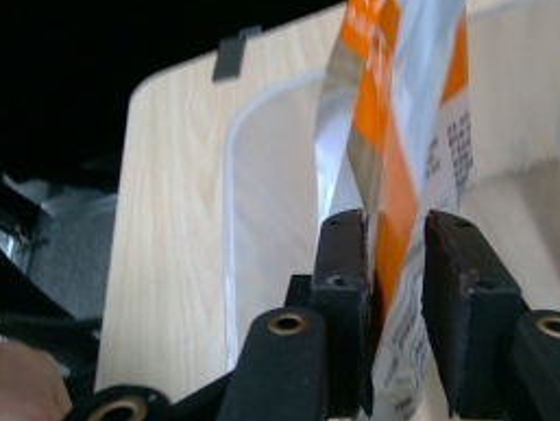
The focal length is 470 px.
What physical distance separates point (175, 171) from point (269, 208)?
0.502ft

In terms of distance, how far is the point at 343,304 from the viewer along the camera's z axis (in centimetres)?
7.5

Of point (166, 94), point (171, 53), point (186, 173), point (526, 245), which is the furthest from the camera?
point (171, 53)

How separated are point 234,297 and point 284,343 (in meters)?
0.08

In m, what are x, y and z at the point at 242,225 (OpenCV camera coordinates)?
(-0.012, 0.005, 0.170)

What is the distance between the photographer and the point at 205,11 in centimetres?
88.7

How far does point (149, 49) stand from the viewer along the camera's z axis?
37.31 inches

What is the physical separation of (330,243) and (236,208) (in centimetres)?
8.5

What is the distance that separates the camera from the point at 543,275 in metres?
0.20

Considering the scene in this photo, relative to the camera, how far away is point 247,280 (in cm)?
16.0

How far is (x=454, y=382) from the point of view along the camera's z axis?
74 millimetres

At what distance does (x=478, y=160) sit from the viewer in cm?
22.6

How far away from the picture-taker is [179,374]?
0.818ft

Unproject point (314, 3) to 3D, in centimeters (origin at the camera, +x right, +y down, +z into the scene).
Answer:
(6.6, -38.2, 87.5)

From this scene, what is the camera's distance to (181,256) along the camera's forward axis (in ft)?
0.95

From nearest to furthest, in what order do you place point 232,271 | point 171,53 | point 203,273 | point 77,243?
point 232,271, point 203,273, point 171,53, point 77,243

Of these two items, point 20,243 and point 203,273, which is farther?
point 20,243

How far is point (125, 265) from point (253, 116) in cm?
15.7

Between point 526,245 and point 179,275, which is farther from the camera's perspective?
point 179,275

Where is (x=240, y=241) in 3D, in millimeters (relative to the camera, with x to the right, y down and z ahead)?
(-13, 10, 165)

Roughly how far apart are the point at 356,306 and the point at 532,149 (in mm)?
192

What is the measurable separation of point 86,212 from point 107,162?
0.776ft

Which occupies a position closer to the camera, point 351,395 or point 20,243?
point 351,395
